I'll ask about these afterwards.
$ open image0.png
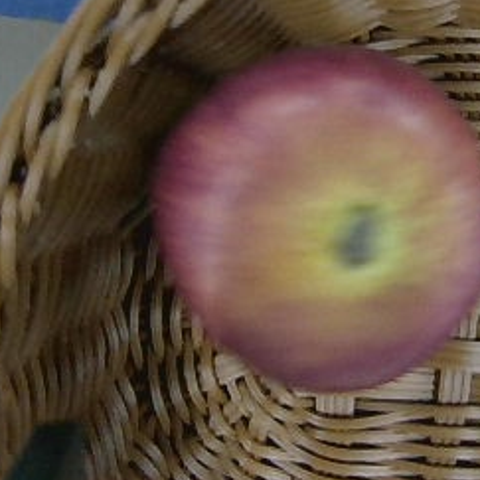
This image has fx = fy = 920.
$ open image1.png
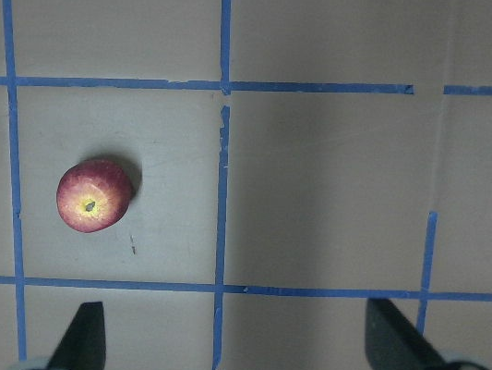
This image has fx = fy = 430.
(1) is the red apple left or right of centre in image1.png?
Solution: left
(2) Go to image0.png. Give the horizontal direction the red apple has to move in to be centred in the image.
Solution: left
